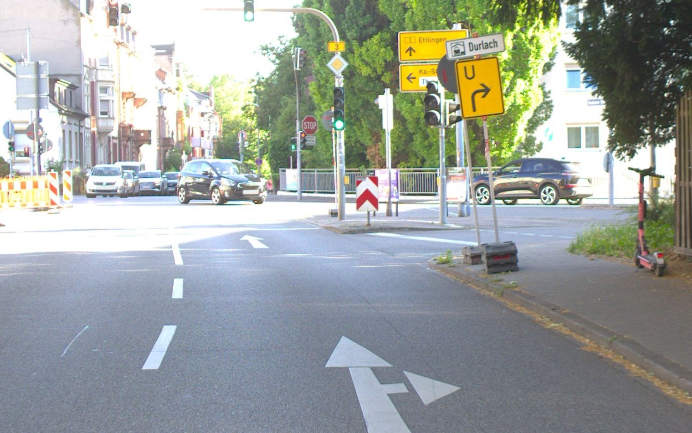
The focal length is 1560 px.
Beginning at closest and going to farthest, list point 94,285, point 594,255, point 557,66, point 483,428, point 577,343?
point 483,428 < point 577,343 < point 94,285 < point 594,255 < point 557,66

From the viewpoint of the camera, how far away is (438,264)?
65.8ft

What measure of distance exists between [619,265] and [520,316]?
13.0 ft

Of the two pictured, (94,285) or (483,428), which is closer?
(483,428)

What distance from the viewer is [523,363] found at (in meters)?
10.9

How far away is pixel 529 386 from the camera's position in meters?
9.83

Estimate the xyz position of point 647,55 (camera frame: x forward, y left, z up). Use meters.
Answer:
(18.82, -3.64, 1.93)

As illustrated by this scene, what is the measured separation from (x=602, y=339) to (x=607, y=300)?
81.3 inches

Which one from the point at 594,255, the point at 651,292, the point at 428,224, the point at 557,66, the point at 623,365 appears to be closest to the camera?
the point at 623,365

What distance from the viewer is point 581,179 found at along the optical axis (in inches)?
2080

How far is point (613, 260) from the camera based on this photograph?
1848 cm

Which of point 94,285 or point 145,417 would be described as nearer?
point 145,417

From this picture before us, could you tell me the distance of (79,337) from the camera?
12.3 m

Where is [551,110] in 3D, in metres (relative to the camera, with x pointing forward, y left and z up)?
(68.57, -9.02, 4.62)

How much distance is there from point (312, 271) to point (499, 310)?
16.9 feet

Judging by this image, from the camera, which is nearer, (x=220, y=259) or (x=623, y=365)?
(x=623, y=365)

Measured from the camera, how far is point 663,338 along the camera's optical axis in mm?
11571

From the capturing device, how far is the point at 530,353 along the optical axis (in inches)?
453

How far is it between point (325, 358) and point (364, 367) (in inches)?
16.6

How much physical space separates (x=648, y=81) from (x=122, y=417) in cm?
1140

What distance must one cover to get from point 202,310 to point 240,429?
616 centimetres

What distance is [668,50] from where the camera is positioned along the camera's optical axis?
19.4 metres

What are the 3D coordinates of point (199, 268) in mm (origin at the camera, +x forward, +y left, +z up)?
(19335, 1814, -639)
